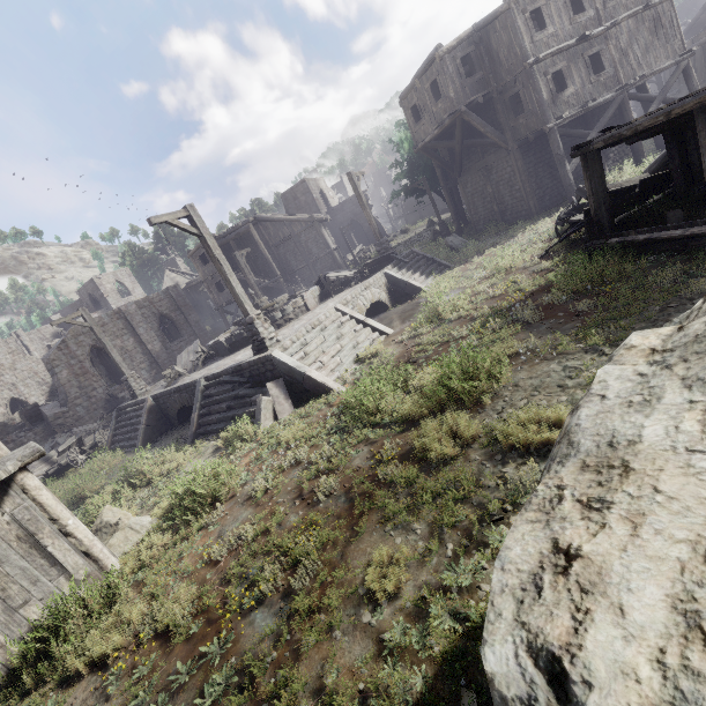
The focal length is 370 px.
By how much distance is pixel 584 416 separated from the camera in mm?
2176

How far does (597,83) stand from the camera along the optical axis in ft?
59.9

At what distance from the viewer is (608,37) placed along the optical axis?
18.1 meters

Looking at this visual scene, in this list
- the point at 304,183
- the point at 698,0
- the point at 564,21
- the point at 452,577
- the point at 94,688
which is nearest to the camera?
the point at 452,577

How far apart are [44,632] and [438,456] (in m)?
6.11

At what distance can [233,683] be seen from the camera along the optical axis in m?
3.55

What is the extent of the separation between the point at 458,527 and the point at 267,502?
365 centimetres

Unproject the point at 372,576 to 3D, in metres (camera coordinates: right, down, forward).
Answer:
(0.21, 2.39, 3.93)

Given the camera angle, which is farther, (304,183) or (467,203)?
(304,183)

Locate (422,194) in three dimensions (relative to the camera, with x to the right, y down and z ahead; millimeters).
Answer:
(7017, -16099, 38030)

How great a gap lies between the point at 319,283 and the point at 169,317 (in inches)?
877

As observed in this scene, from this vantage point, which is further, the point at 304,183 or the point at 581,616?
the point at 304,183

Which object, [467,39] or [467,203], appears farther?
[467,203]

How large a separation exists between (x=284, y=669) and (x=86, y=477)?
474 inches

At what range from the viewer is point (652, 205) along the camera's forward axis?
1006cm

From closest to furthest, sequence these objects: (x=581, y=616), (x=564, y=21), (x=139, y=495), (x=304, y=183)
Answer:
(x=581, y=616) → (x=139, y=495) → (x=564, y=21) → (x=304, y=183)

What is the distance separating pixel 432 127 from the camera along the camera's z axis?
2123 centimetres

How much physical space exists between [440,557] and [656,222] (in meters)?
10.0

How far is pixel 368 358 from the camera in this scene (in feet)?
36.7

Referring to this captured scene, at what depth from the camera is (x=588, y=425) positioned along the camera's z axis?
6.79ft

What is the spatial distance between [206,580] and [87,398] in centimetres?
3052

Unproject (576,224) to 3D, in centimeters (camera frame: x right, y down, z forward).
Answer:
(740, -425, 1249)

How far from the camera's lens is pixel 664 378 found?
2.05 m
